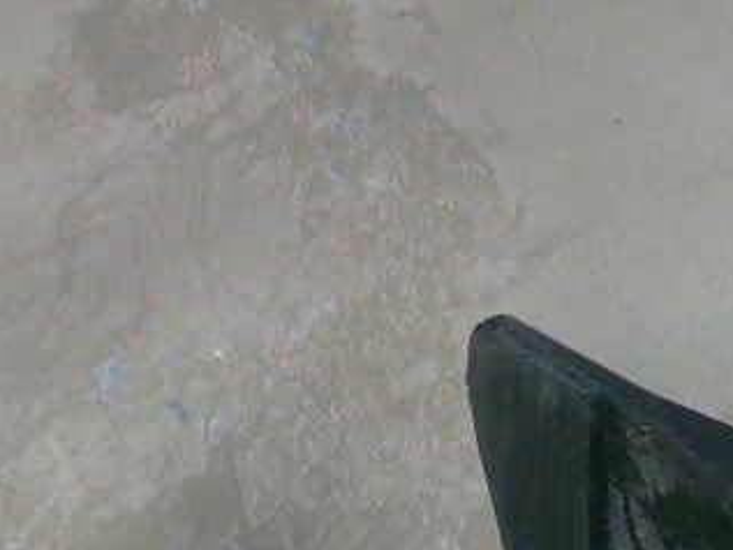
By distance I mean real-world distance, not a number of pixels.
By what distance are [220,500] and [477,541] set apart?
54mm

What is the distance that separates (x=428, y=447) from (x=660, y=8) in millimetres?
150

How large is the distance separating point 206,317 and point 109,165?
0.049 m

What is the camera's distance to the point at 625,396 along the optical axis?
0.376ft

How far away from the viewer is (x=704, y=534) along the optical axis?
0.299 feet

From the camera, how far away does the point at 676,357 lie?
0.248 meters

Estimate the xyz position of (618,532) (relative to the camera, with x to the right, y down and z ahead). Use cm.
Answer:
(2.4, 2.6, 10.7)

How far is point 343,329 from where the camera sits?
23.8 centimetres

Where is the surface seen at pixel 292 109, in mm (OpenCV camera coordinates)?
(-20, -44, 265)

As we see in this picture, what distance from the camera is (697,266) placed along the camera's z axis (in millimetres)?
260

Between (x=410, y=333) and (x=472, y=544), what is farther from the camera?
(x=410, y=333)

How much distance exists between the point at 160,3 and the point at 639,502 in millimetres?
215

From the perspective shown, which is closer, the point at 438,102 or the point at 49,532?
the point at 49,532

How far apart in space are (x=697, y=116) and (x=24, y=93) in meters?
0.178

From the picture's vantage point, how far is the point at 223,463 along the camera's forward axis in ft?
0.717

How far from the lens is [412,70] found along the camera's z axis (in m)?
0.276

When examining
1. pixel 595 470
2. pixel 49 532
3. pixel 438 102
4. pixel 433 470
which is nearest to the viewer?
pixel 595 470

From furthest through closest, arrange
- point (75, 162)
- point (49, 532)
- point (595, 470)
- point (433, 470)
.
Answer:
point (75, 162) > point (433, 470) > point (49, 532) > point (595, 470)

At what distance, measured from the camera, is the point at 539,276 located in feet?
0.829

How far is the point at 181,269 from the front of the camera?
23.8 cm

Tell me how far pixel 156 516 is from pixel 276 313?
0.055 metres

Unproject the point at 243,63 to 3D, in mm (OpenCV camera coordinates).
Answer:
(-34, -57, 270)

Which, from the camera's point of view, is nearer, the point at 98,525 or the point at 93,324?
the point at 98,525
